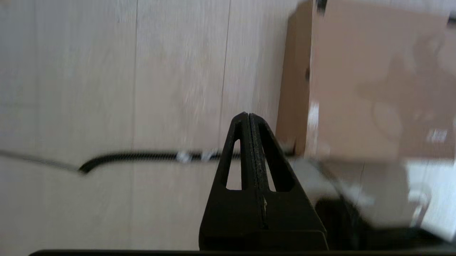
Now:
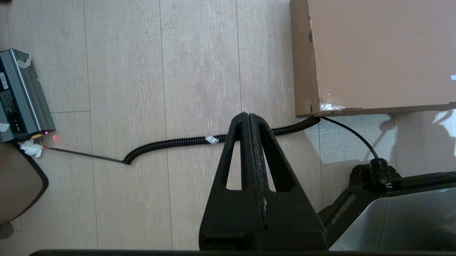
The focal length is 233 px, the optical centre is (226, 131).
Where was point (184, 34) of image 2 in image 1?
[165, 32]
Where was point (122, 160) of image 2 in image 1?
[78, 168]
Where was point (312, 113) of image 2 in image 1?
[294, 153]
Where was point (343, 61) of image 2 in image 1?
[335, 105]
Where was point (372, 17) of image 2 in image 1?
[370, 61]
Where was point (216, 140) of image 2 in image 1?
[188, 159]
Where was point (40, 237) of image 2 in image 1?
out of view
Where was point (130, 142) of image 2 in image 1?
[88, 149]
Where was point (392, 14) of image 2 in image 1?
[390, 62]
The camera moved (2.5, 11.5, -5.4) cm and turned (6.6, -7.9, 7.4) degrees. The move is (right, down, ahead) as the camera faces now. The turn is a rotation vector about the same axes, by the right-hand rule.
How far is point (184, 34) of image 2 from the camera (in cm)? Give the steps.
In image 1: (165, 32)
Lens distortion: small
With the camera's turn undone = (165, 32) rotated by (-6.6, 7.9, -7.4) degrees = (190, 71)
Parallax in y = 71 - 34 = 37 px
Pixels from centre = 71 - 131 = -60 px
Depth = (focal length * move down - pixels from centre * move ahead) / parallax = (233 * 11.5 - (-60) * (-5.4)) / 37 = (2679.5 - 324) / 37 = 2355.5 / 37 = 63.7 cm
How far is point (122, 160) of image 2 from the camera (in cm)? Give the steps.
In image 1: (78, 168)
Lens distortion: small
With the camera's turn undone = (78, 168) rotated by (-6.6, 7.9, -7.4) degrees = (123, 209)
Parallax in y = 209 - 160 = 49 px
Pixels from centre = 209 - 131 = 78 px
Depth = (focal length * move down - pixels from centre * move ahead) / parallax = (233 * 11.5 - 78 * (-5.4)) / 49 = (2679.5 - (-421.2)) / 49 = 3100.7 / 49 = 63.3 cm
